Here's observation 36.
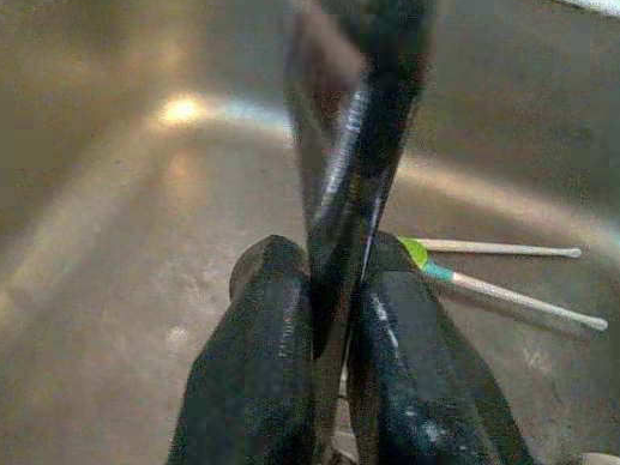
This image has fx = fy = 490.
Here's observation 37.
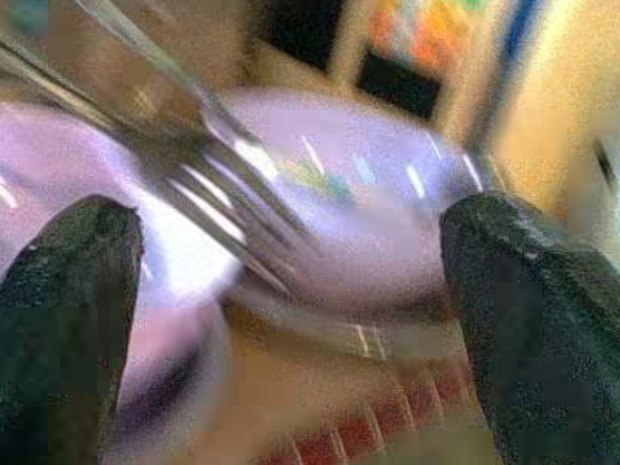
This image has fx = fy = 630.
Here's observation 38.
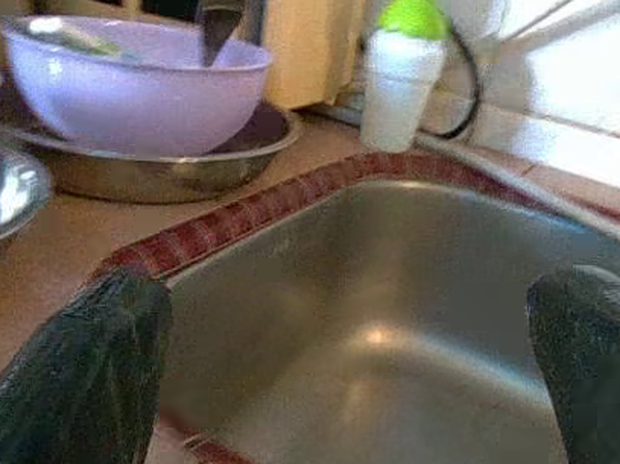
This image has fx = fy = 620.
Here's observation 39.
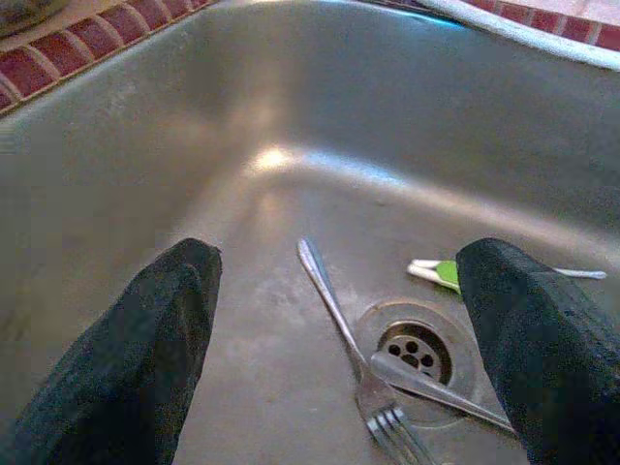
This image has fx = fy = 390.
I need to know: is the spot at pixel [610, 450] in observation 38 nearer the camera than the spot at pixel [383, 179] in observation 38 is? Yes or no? Yes
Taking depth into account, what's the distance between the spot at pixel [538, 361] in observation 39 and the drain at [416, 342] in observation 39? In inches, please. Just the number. 8.4
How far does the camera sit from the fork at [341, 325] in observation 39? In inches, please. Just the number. 10.5
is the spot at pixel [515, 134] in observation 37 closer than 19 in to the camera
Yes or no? Yes
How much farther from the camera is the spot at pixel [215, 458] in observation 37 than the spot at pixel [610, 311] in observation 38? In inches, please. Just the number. 4.9
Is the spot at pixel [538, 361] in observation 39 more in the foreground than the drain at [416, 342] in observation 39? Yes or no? Yes
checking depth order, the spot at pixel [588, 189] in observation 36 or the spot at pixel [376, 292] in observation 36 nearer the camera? spot at pixel [376, 292] in observation 36
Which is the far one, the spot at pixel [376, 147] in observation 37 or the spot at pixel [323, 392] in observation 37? spot at pixel [376, 147] in observation 37
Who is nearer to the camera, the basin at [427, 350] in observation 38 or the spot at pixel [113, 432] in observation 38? spot at pixel [113, 432] in observation 38
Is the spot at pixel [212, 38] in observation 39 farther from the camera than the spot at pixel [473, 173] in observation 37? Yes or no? No
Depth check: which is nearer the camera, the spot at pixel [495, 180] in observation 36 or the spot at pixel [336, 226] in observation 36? spot at pixel [336, 226] in observation 36
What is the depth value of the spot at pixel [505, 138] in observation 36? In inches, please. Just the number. 11.8
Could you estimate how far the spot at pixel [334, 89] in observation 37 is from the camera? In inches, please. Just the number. 16.0
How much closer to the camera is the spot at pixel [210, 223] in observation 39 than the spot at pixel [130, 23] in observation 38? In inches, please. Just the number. 4.2
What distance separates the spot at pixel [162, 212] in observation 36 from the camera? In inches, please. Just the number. 11.5
